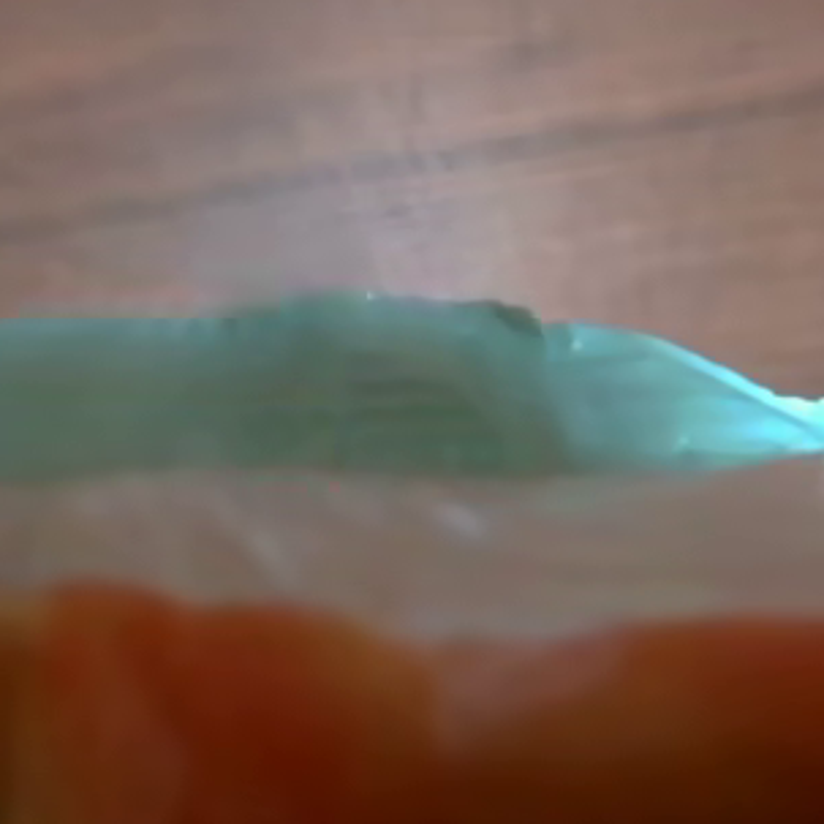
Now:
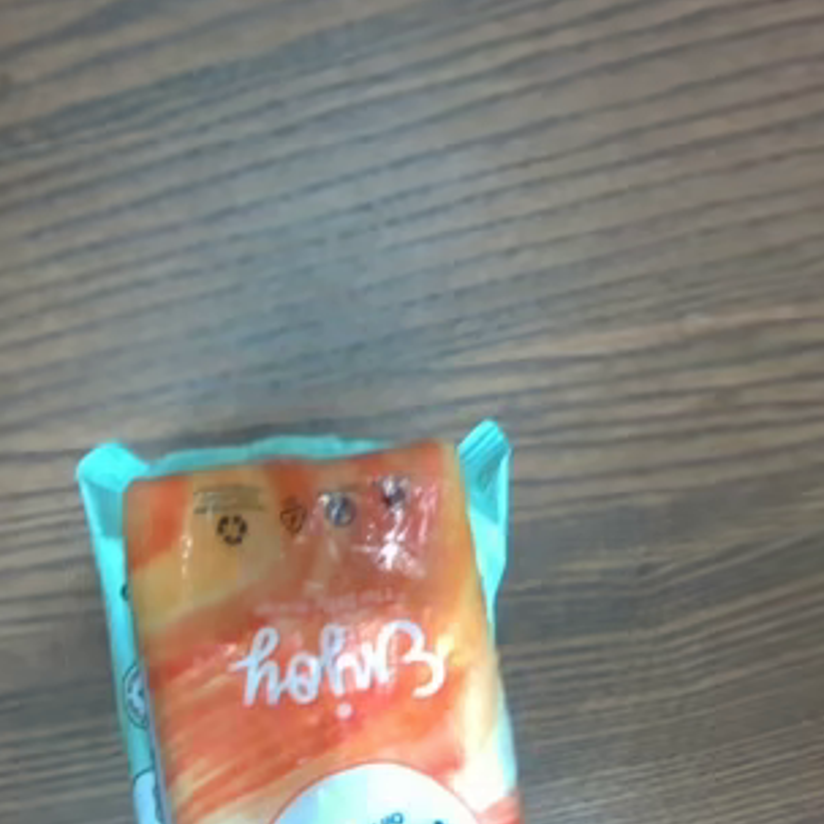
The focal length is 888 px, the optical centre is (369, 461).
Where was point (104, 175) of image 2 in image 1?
[493, 209]
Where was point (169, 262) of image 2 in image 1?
[540, 296]
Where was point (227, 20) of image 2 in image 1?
[617, 86]
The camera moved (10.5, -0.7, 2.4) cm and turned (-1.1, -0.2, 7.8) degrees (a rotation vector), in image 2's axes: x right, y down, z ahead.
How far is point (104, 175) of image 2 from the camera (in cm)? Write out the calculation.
Same point in image 1: (493, 209)
Lens distortion: small
Without the rotation = (493, 209) rotated by (1.1, 0.2, -7.8) degrees = (460, 176)
Disparity in x = 460 - 104 = 356 px
Pixels from centre = 460 - 369 = 91 px
Depth = (focal length · move right - pixels from centre · move ahead) / disparity = (888 · 10.5 - 91 · 2.4) / 356 = (9324 - 218.4) / 356 = 9105.6 / 356 = 25.6 cm
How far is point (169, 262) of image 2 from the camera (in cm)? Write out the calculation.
Same point in image 1: (540, 296)
Lens distortion: small
Without the rotation = (540, 296) rotated by (1.1, 0.2, -7.8) degrees = (519, 256)
Disparity in x = 519 - 169 = 350 px
Pixels from centre = 519 - 369 = 150 px
Depth = (focal length · move right - pixels from centre · move ahead) / disparity = (888 · 10.5 - 150 · 2.4) / 350 = (9324 - 360) / 350 = 8964 / 350 = 25.6 cm
